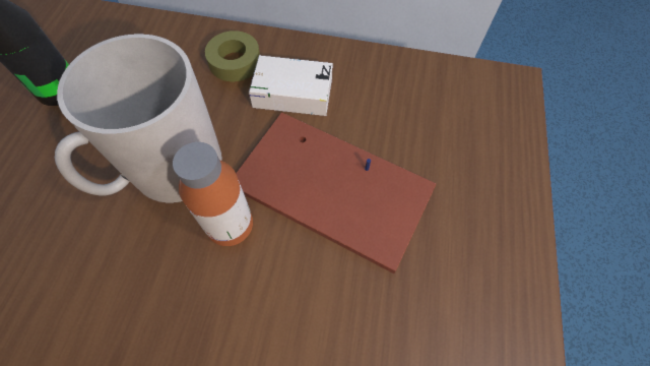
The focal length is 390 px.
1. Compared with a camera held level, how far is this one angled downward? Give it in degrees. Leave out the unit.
62
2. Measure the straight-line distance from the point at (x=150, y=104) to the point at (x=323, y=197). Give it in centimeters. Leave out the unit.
19
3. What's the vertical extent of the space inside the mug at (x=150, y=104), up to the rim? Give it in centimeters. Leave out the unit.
12
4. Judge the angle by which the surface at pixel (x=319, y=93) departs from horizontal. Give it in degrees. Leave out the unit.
1
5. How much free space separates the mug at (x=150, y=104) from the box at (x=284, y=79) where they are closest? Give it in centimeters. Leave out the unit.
5
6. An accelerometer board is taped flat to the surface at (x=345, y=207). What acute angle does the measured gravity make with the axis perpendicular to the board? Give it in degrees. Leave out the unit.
0
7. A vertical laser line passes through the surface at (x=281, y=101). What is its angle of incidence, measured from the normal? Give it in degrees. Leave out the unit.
89
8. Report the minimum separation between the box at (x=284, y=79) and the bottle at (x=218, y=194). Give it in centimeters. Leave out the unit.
11
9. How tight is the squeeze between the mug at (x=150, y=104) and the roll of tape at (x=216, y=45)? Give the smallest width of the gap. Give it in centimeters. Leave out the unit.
7
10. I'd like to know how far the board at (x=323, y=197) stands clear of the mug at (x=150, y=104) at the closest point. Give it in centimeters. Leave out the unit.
2
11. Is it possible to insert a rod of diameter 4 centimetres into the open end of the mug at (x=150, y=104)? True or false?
True.
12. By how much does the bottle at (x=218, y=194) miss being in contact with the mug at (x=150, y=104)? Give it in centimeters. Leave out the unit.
2
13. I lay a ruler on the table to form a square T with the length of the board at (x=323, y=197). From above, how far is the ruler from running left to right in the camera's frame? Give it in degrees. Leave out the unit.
63
